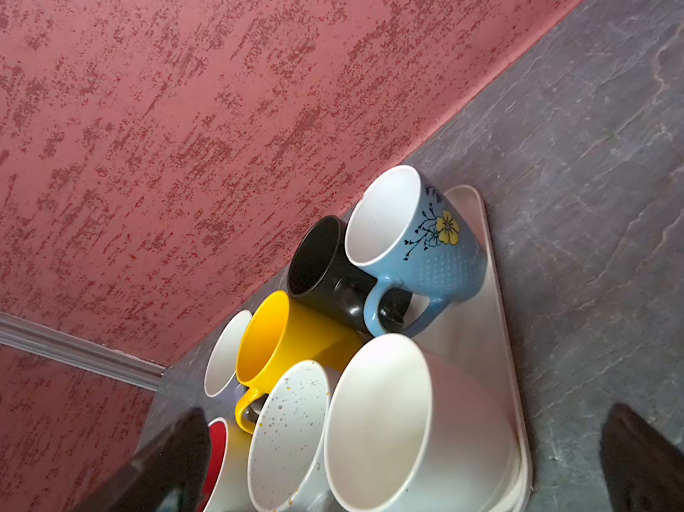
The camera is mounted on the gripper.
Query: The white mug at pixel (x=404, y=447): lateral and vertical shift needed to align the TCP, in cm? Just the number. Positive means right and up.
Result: [+0.5, -15.8]
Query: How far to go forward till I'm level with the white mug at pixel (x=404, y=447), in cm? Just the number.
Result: 10.1
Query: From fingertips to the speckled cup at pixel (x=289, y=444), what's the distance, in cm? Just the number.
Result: 26.5
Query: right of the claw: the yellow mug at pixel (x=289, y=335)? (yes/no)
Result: No.
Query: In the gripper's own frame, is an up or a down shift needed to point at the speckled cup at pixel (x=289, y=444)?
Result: down
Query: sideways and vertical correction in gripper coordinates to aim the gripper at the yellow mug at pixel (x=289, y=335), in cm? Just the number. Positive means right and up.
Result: [-9.0, -16.1]
